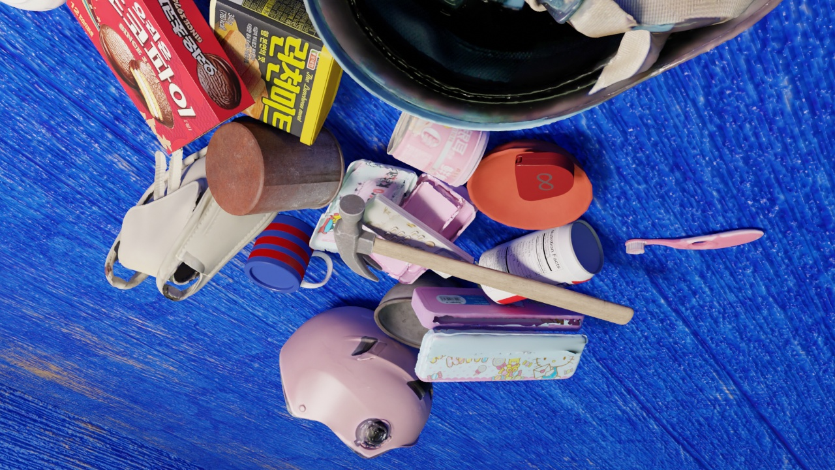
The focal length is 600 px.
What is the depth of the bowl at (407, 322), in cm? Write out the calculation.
Opposite edges: (435, 273), (390, 337)
Real size parallel to the image plane ≈ 10.9 cm
Size in the image = √((435 - 390)² + (337 - 273)²) = 78 px
Distance from the camera = focal length · real size / size in the image = 600 · 10.9 / 78 = 83.8 cm
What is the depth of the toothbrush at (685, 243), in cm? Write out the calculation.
Opposite edges: (625, 248), (763, 235)
Real size parallel to the image plane ≈ 14.7 cm
Size in the image = √((763 - 625)² + (248 - 235)²) = 139 px
Distance from the camera = focal length · real size / size in the image = 600 · 14.7 / 139 = 63.5 cm
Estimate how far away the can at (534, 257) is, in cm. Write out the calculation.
Opposite edges: (481, 287), (603, 251)
Real size parallel to the image plane ≈ 14.5 cm
Size in the image = √((603 - 481)² + (287 - 251)²) = 127 px
Distance from the camera = focal length · real size / size in the image = 600 · 14.5 / 127 = 68.5 cm
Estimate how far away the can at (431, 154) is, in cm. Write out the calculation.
Opposite edges: (391, 134), (480, 161)
Real size parallel to the image plane ≈ 8.6 cm
Size in the image = √((480 - 391)² + (161 - 134)²) = 93 px
Distance from the camera = focal length · real size / size in the image = 600 · 8.6 / 93 = 55.5 cm
